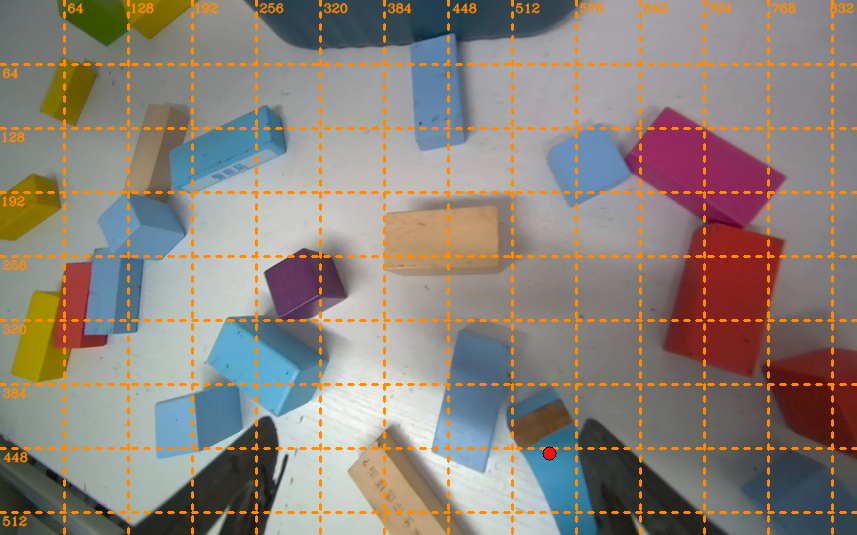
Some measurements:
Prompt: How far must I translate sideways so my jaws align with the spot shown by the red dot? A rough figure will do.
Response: right: 6 cm

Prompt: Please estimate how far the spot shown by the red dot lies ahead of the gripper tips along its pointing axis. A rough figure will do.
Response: roughly 3 cm

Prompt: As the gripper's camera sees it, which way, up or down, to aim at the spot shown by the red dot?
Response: down

